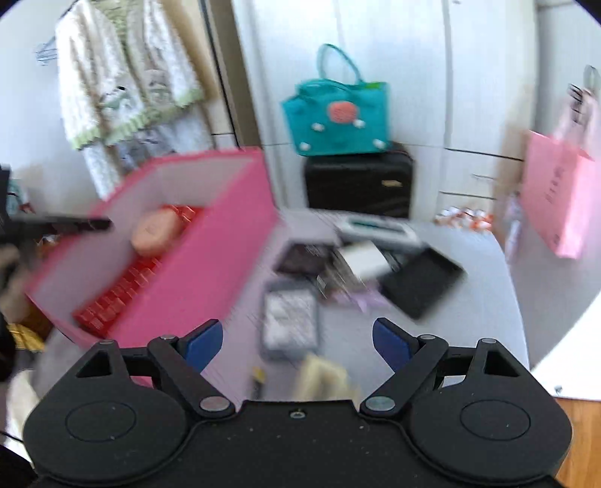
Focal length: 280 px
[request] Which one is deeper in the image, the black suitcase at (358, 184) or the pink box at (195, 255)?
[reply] black suitcase
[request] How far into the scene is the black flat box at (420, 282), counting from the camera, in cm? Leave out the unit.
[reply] 27.2
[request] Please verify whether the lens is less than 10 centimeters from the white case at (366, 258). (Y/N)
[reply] N
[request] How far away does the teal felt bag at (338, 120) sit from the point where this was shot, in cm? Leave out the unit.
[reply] 72.5
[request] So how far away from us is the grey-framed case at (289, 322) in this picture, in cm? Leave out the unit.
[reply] 27.2
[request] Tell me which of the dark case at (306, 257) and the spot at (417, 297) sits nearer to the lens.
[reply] spot at (417, 297)
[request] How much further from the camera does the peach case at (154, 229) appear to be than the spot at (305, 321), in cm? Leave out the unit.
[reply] 10.0
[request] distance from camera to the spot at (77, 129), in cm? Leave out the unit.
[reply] 63.3
